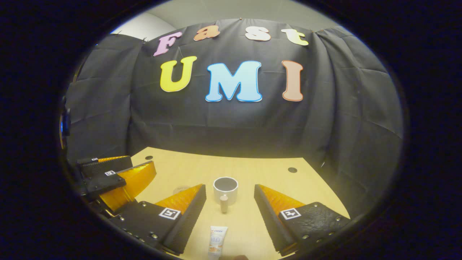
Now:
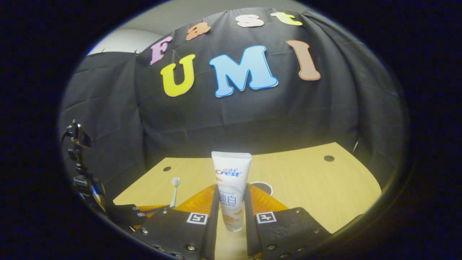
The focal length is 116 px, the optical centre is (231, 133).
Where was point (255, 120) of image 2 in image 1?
[234, 127]
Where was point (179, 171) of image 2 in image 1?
[160, 161]
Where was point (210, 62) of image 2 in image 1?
[208, 67]
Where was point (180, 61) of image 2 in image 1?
[182, 60]
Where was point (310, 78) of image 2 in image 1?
[291, 99]
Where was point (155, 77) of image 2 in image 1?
[154, 69]
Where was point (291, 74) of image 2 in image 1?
[275, 93]
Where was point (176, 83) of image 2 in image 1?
[172, 80]
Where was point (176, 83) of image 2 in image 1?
[173, 80]
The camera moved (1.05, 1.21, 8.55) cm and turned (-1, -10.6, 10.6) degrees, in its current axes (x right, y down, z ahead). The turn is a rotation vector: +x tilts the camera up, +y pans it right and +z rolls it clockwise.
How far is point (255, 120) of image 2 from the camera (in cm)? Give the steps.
In image 1: (234, 127)
Lens distortion: small
Without the rotation = (234, 127) rotated by (1, 10.6, -10.6) degrees = (254, 122)
Shift in y = 122 − 120 = 2 px, too small to triangulate
Estimated depth ≈ 59.8 cm
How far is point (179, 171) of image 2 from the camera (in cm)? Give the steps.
In image 1: (160, 161)
Lens distortion: too large to triangulate
Estimated depth ≈ 50.0 cm
